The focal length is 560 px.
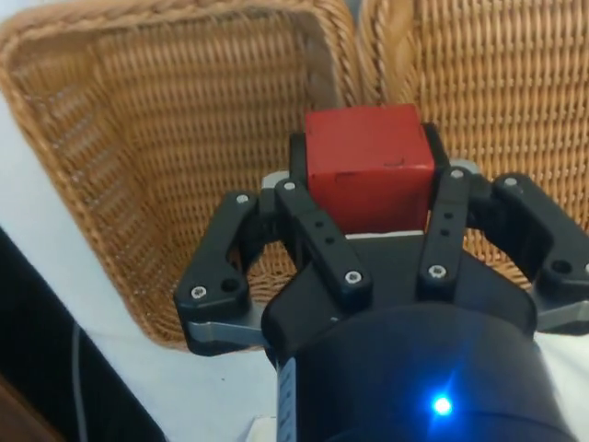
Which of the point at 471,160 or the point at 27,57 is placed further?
the point at 471,160

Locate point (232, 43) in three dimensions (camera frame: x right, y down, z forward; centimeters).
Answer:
(-3.9, -11.4, 34.3)

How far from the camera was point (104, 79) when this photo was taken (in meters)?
0.363

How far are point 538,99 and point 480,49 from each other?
5.4 cm

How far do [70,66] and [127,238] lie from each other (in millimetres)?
131

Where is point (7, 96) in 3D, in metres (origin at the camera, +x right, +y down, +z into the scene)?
(-0.158, -0.074, 0.310)

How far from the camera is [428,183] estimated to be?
0.634ft

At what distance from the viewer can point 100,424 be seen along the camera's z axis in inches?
39.17

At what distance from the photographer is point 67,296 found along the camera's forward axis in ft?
1.795

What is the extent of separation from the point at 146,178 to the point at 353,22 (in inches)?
8.19

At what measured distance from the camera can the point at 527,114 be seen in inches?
14.18

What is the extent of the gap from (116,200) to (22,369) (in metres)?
0.549

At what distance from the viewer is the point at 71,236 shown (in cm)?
48.4

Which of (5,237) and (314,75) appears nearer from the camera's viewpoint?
(314,75)

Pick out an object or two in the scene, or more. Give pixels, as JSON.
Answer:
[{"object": "red cube", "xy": [368, 165]}]

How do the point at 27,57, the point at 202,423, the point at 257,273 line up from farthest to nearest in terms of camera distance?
the point at 202,423
the point at 257,273
the point at 27,57

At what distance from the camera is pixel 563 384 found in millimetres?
583

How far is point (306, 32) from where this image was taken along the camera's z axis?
316 millimetres
